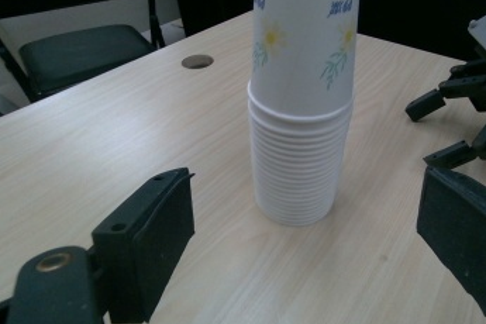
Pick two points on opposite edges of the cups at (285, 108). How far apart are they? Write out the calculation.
Physical size ≈ 6.8 cm
Opposite edges: (248, 106), (351, 112)
Size in pixels = √((351 - 248)² + (112 - 106)²) = 103 px
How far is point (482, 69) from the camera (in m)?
0.311
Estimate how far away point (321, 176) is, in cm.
22.4
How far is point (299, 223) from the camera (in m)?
0.257
